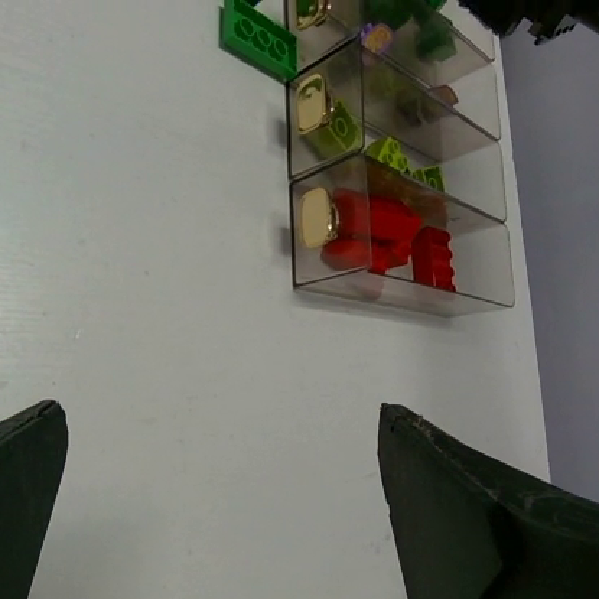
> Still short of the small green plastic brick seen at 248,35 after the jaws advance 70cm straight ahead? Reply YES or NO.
NO
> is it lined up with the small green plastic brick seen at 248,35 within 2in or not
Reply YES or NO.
YES
